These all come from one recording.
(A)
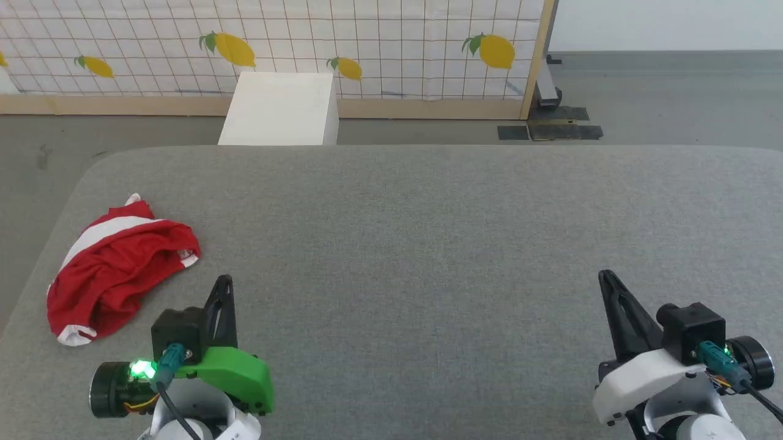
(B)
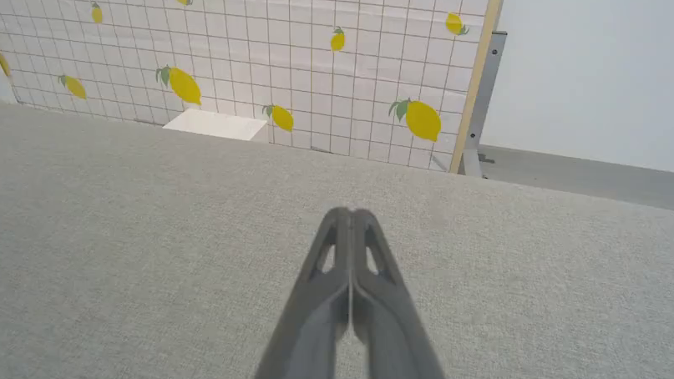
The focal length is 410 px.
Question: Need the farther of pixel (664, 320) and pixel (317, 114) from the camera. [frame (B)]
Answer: pixel (317, 114)

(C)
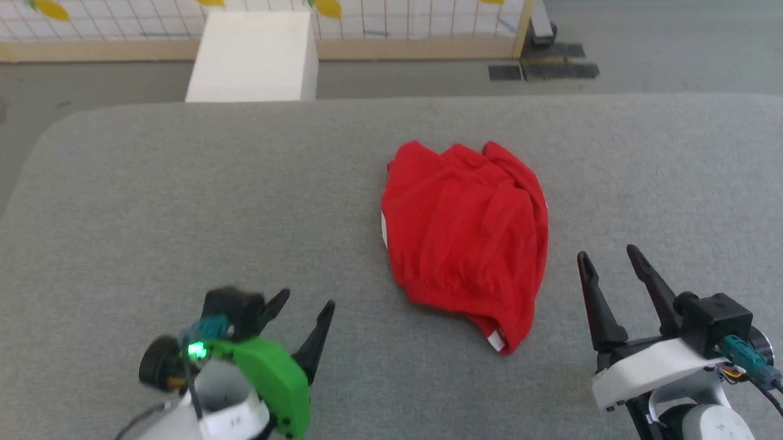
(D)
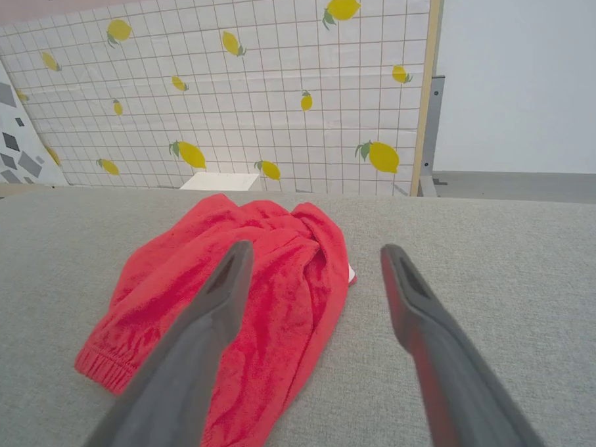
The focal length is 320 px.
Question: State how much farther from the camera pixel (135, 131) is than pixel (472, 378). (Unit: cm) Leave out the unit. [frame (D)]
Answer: 97.7

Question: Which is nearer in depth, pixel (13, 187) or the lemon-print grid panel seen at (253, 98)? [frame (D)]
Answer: lemon-print grid panel seen at (253, 98)

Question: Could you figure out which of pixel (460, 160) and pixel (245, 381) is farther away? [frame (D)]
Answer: pixel (460, 160)

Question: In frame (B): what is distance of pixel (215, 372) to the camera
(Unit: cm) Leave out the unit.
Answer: 23.8

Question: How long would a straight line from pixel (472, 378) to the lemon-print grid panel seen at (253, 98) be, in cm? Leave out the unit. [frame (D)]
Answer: 91.4

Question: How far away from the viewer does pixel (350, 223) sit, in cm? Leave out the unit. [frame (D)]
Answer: 36.8

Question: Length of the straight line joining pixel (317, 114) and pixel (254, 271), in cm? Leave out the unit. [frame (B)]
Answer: 72.2

